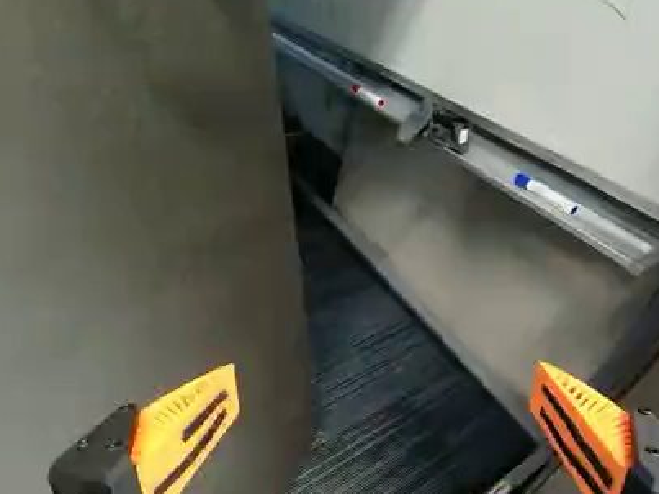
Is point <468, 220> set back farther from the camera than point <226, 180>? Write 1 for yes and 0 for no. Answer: 1
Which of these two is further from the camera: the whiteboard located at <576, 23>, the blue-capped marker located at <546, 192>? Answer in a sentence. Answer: Measured from the camera, the farther of the whiteboard located at <576, 23> and the blue-capped marker located at <546, 192> is the blue-capped marker.
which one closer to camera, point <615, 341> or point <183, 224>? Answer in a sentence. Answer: Checking point <615, 341> against point <183, 224>, the one with less depth is point <183, 224>.
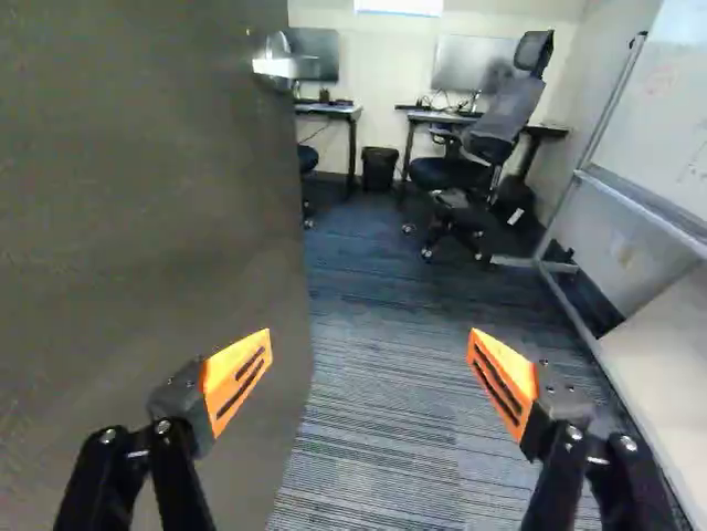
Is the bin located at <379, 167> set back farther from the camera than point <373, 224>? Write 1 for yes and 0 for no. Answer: 1
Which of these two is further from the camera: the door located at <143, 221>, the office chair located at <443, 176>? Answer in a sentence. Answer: Measured from the camera, the farther of the door located at <143, 221> and the office chair located at <443, 176> is the office chair.
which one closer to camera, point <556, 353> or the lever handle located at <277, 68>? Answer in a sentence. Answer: Checking point <556, 353> against the lever handle located at <277, 68>, the one with less depth is the lever handle located at <277, 68>.
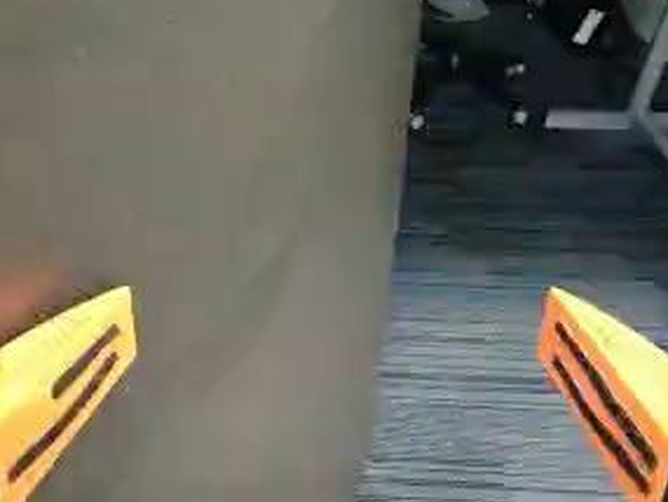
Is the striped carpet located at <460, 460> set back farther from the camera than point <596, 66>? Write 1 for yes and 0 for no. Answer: 0
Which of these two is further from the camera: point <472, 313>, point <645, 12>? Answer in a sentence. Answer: Measured from the camera, the farther of point <472, 313> and point <645, 12> is point <645, 12>.
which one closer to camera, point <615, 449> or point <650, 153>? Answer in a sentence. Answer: Checking point <615, 449> against point <650, 153>, the one with less depth is point <615, 449>.
